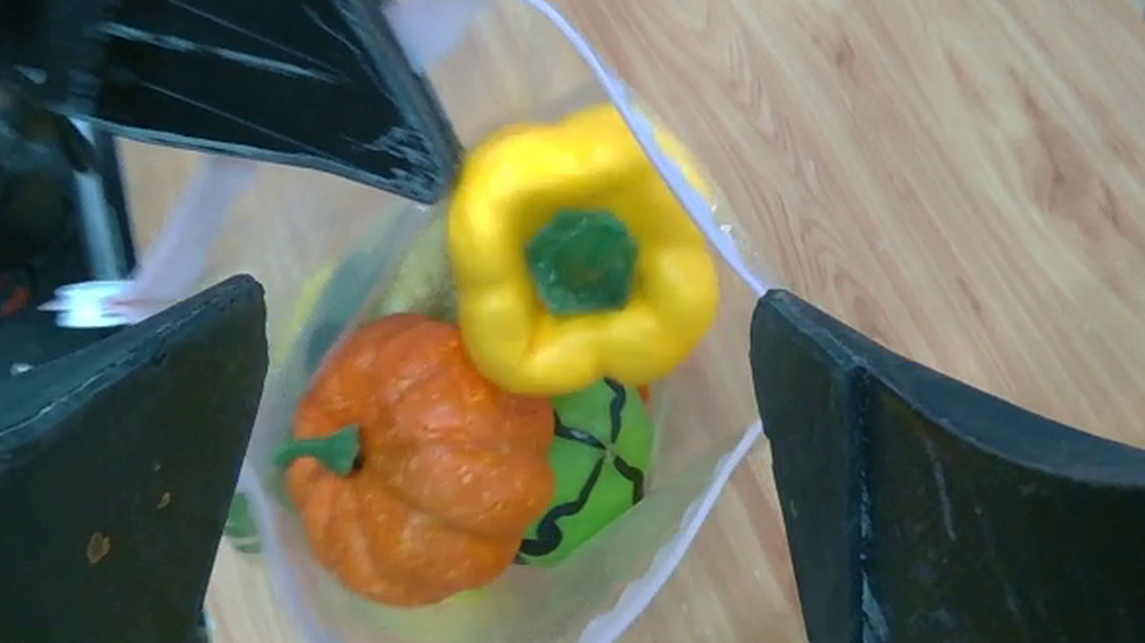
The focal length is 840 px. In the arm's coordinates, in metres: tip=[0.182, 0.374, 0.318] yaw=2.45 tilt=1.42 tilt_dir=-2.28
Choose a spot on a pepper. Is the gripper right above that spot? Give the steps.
Pepper: at (581, 253)
Spot straight below the gripper: (491, 425)
Gap right in the picture ≈ 0.019 m
Gap up in the picture ≈ 0.030 m
Picture right, in the arm's axes = (cos(yaw), sin(yaw)) = (cos(2.45), sin(2.45)) = (-0.770, 0.638)
Picture up, in the arm's axes = (-sin(yaw), cos(yaw)) = (-0.638, -0.770)
Move = gap right × picture right + gap up × picture up = 0.019 × (-0.770, 0.638) + 0.030 × (-0.638, -0.770) = (-0.034, -0.011) m
Target = tip + move = (0.182, 0.374) + (-0.034, -0.011) = (0.148, 0.363) m
Length of the move = √((-0.034)² + (-0.011)²) = 0.036 m
Lined up (within 0.02 m)? 0.036 ≥ 0.02, so no
